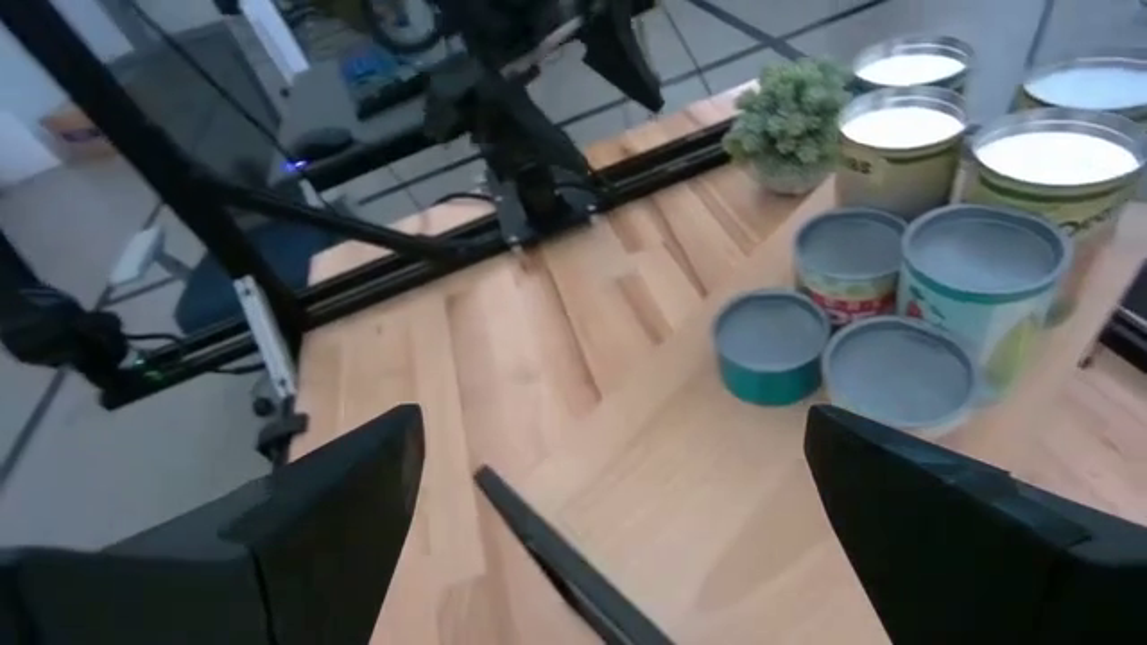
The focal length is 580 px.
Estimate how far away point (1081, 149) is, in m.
0.271
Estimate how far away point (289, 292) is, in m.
0.748
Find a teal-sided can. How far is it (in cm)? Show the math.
Position in the image: (986, 251)
Edges: (905, 262), (1045, 319)
Span in pixels = sqrt((1045 - 905)**2 + (319 - 262)**2) = 151 px
Real span ~ 6.8 cm
Depth = focal length * real span / span in pixels = 580 * 6.8 / 151 = 26.1 cm
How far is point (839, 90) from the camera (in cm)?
59.5
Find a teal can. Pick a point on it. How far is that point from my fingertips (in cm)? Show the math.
Where the fingertips would meet: pixel (624, 425), depth ~ 10.9 cm
Teal can: pixel (771, 325), depth ~ 33.8 cm
Ahead = object depth - fingertip depth = 33.8 - 10.9 = 22.9 cm
Right of the fingertips ~ 10.8 cm
Down from the fingertips ~ -1.9 cm
Distance = sqrt(ahead**2 + right**2 + down**2) = sqrt(22.9**2 + 10.8**2 + (-1.9)**2) = 25.4 cm
